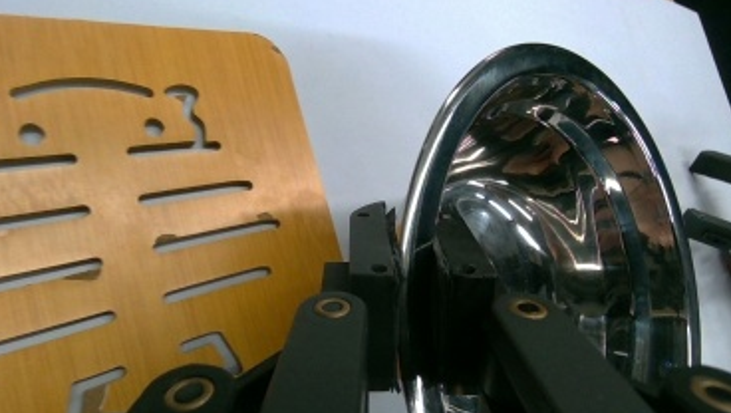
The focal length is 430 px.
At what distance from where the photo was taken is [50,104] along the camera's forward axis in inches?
4.77

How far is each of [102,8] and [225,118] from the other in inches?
2.01

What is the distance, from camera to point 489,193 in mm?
170

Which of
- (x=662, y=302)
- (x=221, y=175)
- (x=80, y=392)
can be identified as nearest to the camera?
(x=80, y=392)

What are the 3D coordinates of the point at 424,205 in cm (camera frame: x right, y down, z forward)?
(1.2, 0.0, 8.7)

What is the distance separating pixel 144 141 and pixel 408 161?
0.366 ft

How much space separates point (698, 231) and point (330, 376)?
399mm

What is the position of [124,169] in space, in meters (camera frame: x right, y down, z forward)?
(-0.072, -0.011, 0.128)

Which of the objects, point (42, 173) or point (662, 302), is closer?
point (42, 173)

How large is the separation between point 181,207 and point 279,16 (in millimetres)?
94

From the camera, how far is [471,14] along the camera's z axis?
26.1 cm

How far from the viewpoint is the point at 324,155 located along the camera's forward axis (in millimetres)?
176

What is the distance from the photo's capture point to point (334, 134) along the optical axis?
181 mm

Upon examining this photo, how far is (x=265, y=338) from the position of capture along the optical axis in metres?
0.14

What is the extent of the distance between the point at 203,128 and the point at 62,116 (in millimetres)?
39

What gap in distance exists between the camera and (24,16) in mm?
123

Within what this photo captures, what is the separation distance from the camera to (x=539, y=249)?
0.18 metres

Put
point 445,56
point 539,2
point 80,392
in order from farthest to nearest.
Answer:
point 539,2 > point 445,56 > point 80,392

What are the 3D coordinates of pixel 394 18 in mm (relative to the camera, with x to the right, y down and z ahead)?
(15, -95, 220)

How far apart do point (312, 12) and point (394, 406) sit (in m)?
0.17

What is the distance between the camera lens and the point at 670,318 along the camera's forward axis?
0.532 feet

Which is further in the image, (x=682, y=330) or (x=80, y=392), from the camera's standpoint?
(x=682, y=330)

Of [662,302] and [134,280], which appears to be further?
[662,302]
